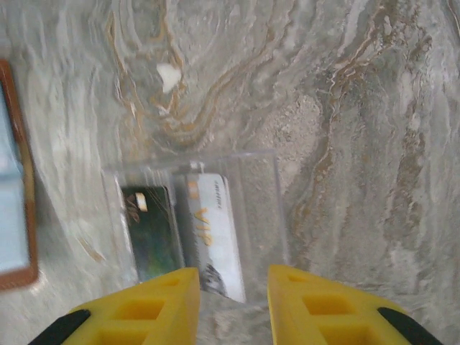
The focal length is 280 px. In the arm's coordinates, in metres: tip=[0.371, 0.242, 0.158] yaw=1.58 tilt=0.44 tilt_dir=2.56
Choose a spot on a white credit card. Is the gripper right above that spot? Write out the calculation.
White credit card: at (205, 215)
Going straight down, the gripper lands at: (196, 216)
Offset right in the image ≈ 0.005 m
Offset up in the image ≈ 0.001 m
Image right, in the arm's axes = (cos(yaw), sin(yaw)) = (cos(1.58), sin(1.58)) = (-0.009, 1.000)
Image up, in the arm's axes = (-sin(yaw), cos(yaw)) = (-1.000, -0.009)
Move = offset right * image right + offset up * image up = 0.005 * (-0.009, 1.000) + 0.001 * (-1.000, -0.009) = (-0.001, 0.005) m
Target = tip + move = (0.371, 0.242) + (-0.001, 0.005) = (0.370, 0.247) m
Length of the move = sqrt((-0.001)^2 + 0.005^2) = 0.005 m
Lined up (within 0.02 m)? 0.005 < 0.02, so yes
